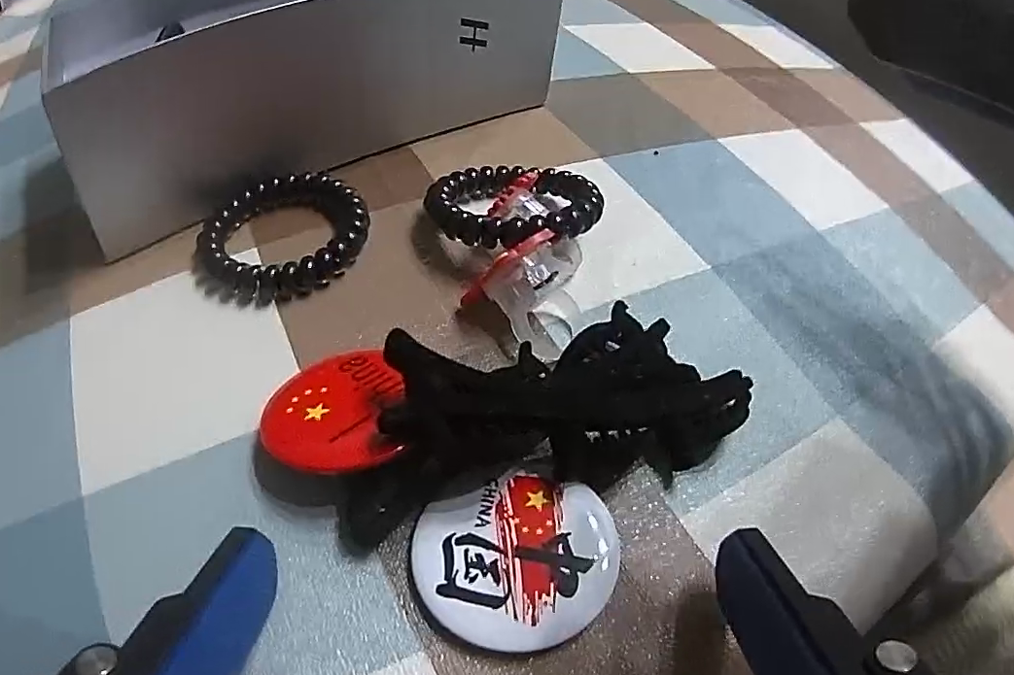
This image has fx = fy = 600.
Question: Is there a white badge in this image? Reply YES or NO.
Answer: YES

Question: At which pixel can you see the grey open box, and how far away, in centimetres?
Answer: (300, 57), 15.5 centimeters

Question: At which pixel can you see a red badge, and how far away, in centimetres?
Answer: (324, 417), 12.2 centimeters

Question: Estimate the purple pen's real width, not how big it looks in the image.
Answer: This photo doesn't show any purple pen.

